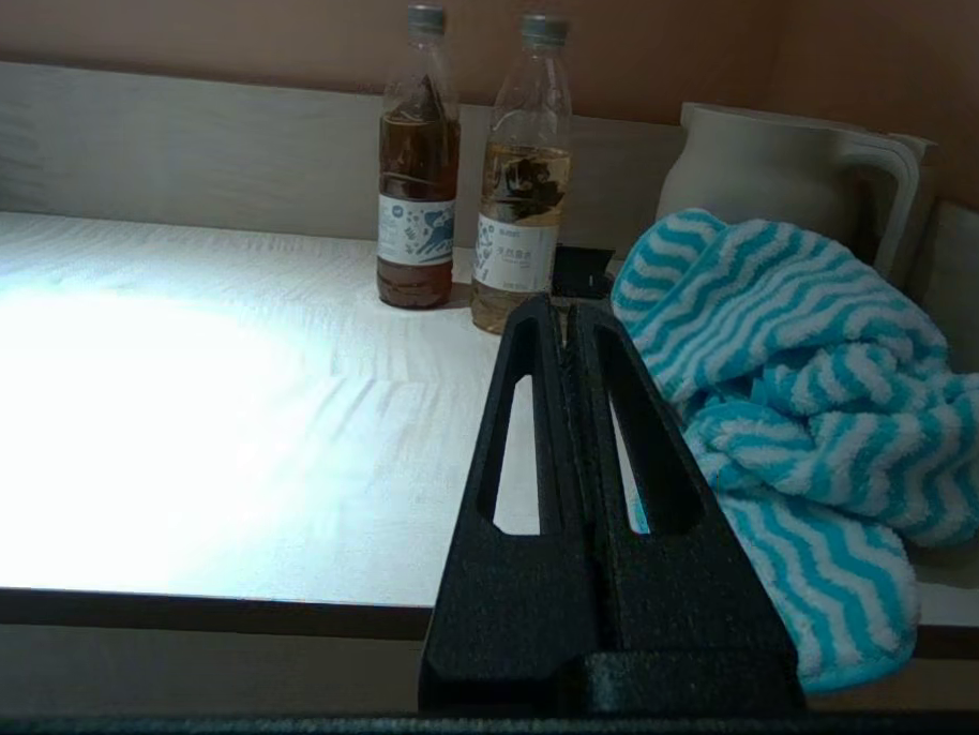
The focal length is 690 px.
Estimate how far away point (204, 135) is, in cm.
70.4
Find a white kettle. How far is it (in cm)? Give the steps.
Pixel: (765, 165)
Opposite edges: (684, 148), (925, 217)
Span in pixels = √((925 - 684)² + (217 - 148)²) = 251 px
Actual span ≈ 16.4 cm
Distance from the camera = focal length × actual span / span in pixels = 690 × 16.4 / 251 = 45.1 cm
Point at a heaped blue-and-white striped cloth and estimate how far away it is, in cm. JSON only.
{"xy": [837, 425], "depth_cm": 33.7}
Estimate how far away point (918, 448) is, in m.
0.32
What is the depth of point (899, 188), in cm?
41.3
